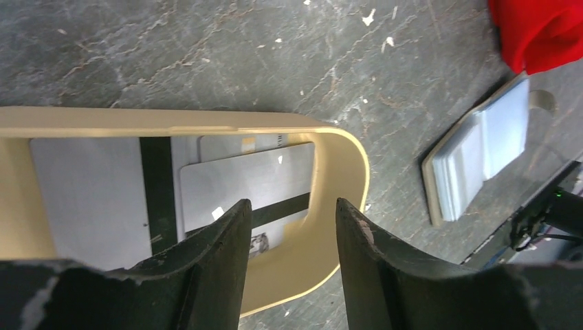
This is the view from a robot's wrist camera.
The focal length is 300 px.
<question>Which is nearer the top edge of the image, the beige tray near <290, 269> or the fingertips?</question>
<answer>The fingertips are nearer the top of the image than the beige tray near <290, 269>.</answer>
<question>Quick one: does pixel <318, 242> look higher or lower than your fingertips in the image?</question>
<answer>Pixel <318, 242> is lower in the image.</answer>
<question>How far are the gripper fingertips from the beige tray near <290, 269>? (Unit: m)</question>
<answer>0.059 m in a straight line.</answer>
